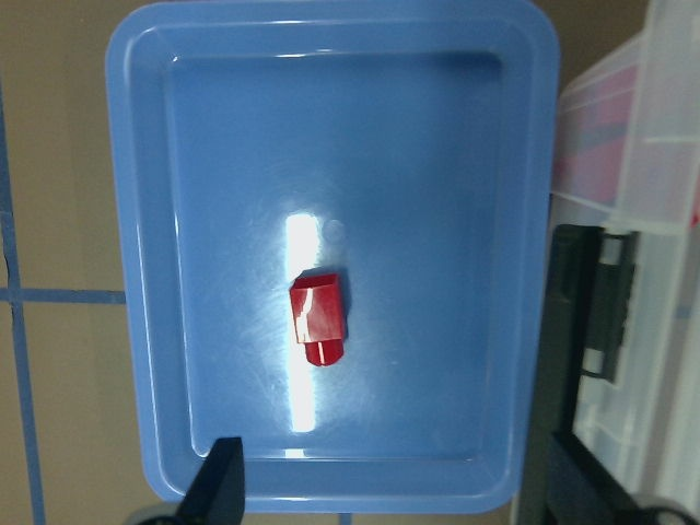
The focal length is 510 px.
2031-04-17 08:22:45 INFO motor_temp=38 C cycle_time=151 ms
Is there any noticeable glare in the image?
Yes, a bright streak of reflected light is visible near the middle of the image.
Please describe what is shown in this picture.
The picture shows a small red object lying in a blue rectangular tray on a brown surface marked with blue lines, with a translucent container to the right and dark gripper fingers at the lower edge.
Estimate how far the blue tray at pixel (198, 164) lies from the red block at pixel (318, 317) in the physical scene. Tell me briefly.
Estimated: 0.127 m.
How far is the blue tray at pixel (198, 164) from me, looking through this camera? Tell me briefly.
0.330 m or so.
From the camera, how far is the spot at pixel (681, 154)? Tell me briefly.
Roughly 0.162 m from the viewpoint.
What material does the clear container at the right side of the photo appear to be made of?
It appears to be made of translucent plastic.
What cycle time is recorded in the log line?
The recorded cycle time is 151 ms.
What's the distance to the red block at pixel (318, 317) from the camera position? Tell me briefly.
Looks like 0.320 m.
